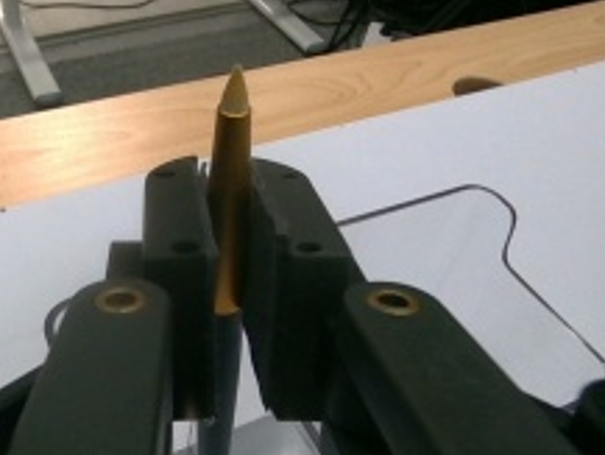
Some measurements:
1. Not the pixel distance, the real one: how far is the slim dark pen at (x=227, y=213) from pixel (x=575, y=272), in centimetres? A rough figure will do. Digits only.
26
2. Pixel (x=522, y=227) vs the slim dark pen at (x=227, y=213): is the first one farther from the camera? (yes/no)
yes
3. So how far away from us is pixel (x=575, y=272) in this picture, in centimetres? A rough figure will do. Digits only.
32
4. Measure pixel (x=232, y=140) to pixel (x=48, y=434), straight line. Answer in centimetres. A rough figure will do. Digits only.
6
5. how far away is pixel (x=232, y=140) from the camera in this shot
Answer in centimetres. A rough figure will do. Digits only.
10
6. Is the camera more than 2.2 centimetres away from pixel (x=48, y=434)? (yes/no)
yes
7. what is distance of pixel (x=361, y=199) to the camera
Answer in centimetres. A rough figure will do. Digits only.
33
